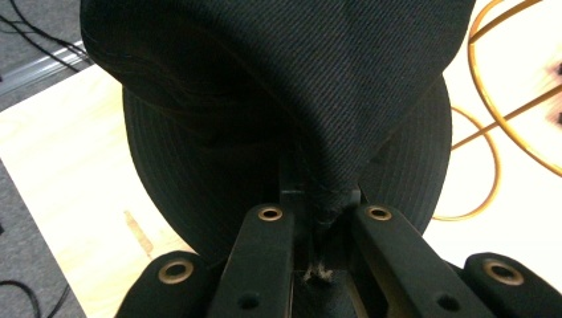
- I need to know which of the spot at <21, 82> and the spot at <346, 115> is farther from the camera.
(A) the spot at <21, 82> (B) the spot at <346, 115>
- A
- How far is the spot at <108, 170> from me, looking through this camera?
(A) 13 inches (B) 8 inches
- A
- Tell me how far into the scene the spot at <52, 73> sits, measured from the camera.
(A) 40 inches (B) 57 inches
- A
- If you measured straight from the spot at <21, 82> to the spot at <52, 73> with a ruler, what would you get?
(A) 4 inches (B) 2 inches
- A
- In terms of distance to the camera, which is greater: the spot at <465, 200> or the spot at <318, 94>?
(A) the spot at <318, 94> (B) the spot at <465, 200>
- B
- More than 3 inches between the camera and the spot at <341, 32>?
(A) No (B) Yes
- A
